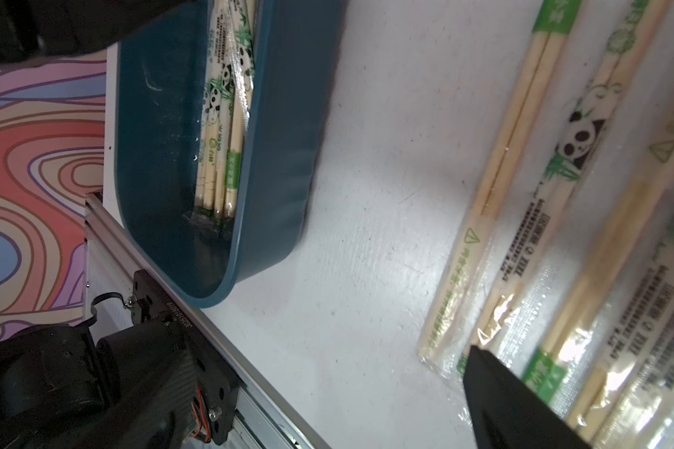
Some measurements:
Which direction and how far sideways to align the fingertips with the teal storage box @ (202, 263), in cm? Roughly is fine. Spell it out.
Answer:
ten centimetres to the left
